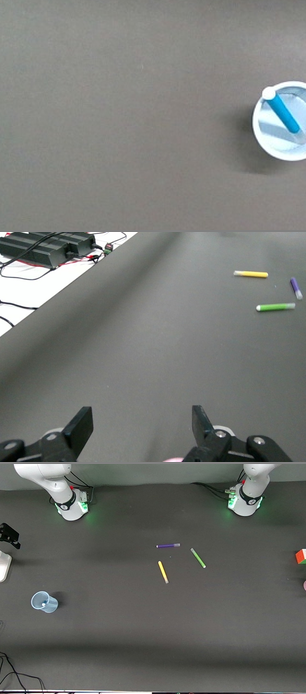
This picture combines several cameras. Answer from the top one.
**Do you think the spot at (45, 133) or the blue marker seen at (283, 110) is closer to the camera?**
blue marker seen at (283, 110)

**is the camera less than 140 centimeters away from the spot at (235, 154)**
yep

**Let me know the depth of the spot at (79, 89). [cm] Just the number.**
61.2

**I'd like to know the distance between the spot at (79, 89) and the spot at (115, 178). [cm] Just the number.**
13.2

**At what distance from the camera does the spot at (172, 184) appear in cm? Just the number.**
58.2

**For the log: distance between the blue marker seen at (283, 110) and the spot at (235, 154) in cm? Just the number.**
11.5

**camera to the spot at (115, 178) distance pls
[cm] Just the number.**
59.7

